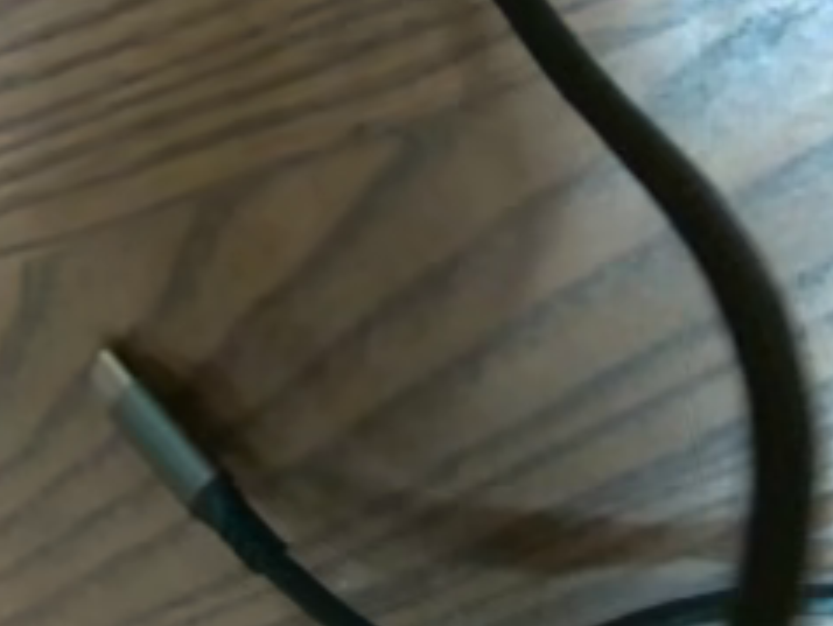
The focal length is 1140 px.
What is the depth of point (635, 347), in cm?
17.5
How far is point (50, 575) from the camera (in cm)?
20.3
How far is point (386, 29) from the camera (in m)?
0.160
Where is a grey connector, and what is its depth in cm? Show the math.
Position in the image: (145, 421)
Edges: (94, 362), (200, 488)
Size in pixels = sqrt((200 - 94)**2 + (488 - 362)**2) = 165 px
Physical size ~ 2.7 cm
Distance = focal length * physical size / size in pixels = 1140 * 2.7 / 165 = 18.7 cm
